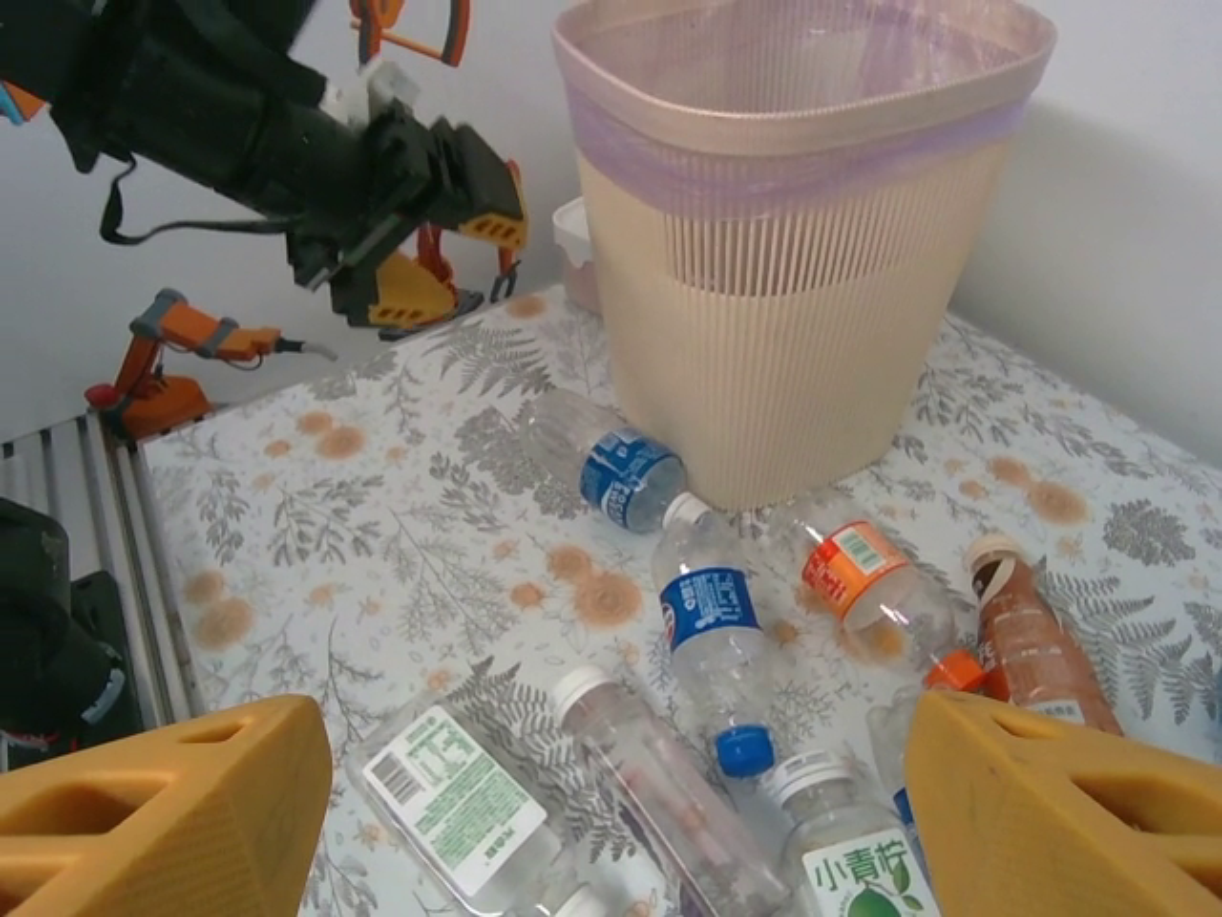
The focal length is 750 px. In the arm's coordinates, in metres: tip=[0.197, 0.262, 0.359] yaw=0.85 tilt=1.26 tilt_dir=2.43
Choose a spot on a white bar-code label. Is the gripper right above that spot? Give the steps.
White bar-code label: at (449, 784)
Where the gripper would land: below the image
Offset right in the image ≈ -0.101 m
Offset up in the image ≈ 0.121 m
Image right, in the arm's axes = (cos(yaw), sin(yaw)) = (cos(0.85), sin(0.85)) = (0.660, 0.751)
Image up, in the arm's axes = (-sin(yaw), cos(yaw)) = (-0.751, 0.660)
Move = offset right · image right + offset up · image up = -0.101 · (0.660, 0.751) + 0.121 · (-0.751, 0.660) = (-0.158, 0.004) m
New position = tip + move = (0.197, 0.262) + (-0.158, 0.004) = (0.039, 0.266) m
Distance to move = √((-0.158)² + 0.004²) = 0.158 m
Lined up (within 0.02 m)? 0.158 ≥ 0.02, so no
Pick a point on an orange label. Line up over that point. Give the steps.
Orange label: at (856, 570)
Where the gripper would land: below the image
Offset right in the image ≈ 0.133 m
Offset up in the image ≈ 0.235 m
Image right, in the arm's axes = (cos(yaw), sin(yaw)) = (cos(0.85), sin(0.85)) = (0.660, 0.751)
Image up, in the arm's axes = (-sin(yaw), cos(yaw)) = (-0.751, 0.660)
Move = offset right · image right + offset up · image up = 0.133 · (0.660, 0.751) + 0.235 · (-0.751, 0.660) = (-0.089, 0.255) m
New position = tip + move = (0.197, 0.262) + (-0.089, 0.255) = (0.108, 0.517) m
Distance to move = √((-0.089)² + 0.255²) = 0.270 m
Lined up before the move (within 0.02 m)? 0.270 ≥ 0.02, so no
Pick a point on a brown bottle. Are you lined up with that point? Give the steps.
Brown bottle: at (1020, 640)
Where the gripper would land: below the image
Offset right in the image ≈ 0.215 m
Offset up in the image ≈ 0.187 m
Image right, in the arm's axes = (cos(yaw), sin(yaw)) = (cos(0.85), sin(0.85)) = (0.660, 0.751)
Image up, in the arm's axes = (-sin(yaw), cos(yaw)) = (-0.751, 0.660)
Move = offset right · image right + offset up · image up = 0.215 · (0.660, 0.751) + 0.187 · (-0.751, 0.660) = (0.001, 0.285) m
New position = tip + move = (0.197, 0.262) + (0.001, 0.285) = (0.198, 0.547) m
Distance to move = √(0.001² + 0.285²) = 0.285 m
Lined up (within 0.02 m)? 0.285 ≥ 0.02, so no
